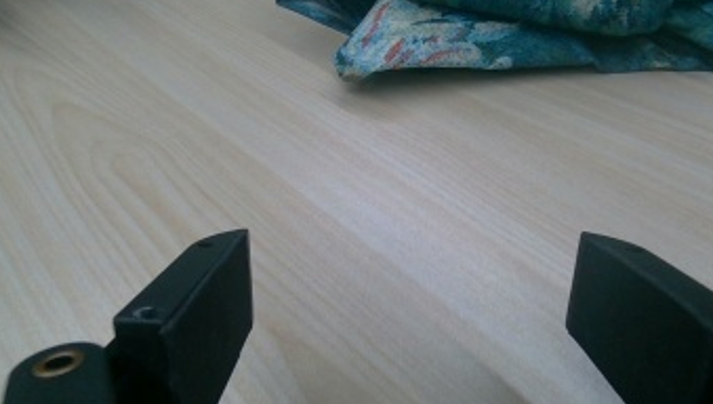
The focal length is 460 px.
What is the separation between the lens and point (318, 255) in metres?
0.138

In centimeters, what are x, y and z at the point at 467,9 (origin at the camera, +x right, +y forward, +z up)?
(4.6, 18.9, 7.8)

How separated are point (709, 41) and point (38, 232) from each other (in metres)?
0.254

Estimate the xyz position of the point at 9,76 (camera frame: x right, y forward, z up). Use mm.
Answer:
(-158, 213, 57)

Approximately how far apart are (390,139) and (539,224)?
2.35 inches

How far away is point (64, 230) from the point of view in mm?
151

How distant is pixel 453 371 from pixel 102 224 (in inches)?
4.73

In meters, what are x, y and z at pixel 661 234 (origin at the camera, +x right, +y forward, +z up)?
(0.090, 0.132, -0.010)

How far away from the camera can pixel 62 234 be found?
15.0 cm

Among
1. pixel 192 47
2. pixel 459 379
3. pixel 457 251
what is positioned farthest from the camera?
pixel 192 47

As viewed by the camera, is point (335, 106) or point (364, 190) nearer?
point (364, 190)

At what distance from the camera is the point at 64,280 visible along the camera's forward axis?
0.453 ft

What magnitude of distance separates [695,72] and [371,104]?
0.131 meters

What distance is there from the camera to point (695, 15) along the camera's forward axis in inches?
6.92

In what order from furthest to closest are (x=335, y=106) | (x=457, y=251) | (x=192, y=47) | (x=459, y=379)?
(x=192, y=47) > (x=335, y=106) > (x=457, y=251) > (x=459, y=379)

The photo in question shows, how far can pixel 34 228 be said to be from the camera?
0.152 metres

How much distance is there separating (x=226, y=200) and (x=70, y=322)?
0.057 m

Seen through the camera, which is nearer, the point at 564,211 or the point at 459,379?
the point at 459,379

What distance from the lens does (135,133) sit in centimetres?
18.0

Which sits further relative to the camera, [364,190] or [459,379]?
[364,190]

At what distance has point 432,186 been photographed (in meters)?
0.151

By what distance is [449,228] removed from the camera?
0.459ft

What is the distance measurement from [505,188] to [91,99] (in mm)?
173
